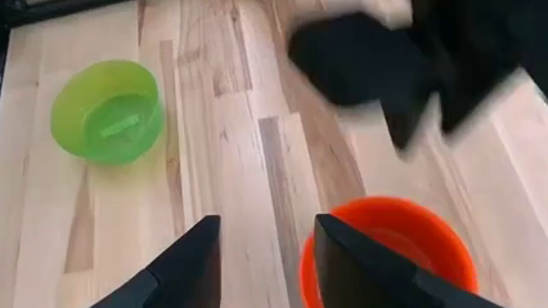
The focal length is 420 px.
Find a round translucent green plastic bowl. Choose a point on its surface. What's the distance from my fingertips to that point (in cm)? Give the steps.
Where the fingertips would meet: at (272, 231), depth: about 10.9 cm
Round translucent green plastic bowl: at (106, 112), depth: about 47.9 cm
Ahead = object depth - fingertip depth = 47.9 - 10.9 = 37.0 cm
Right of the fingertips: about -15.6 cm
Down from the fingertips: about -7.4 cm
Total distance = sqrt(ahead^2 + right^2 + down^2) = sqrt(37.0^2 + (-15.6)^2 + (-7.4)^2) = 40.8 cm
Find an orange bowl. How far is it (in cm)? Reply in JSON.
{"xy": [392, 219], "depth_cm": 32.1}
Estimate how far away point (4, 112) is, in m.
0.51
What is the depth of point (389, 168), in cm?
39.4
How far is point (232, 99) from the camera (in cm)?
45.8
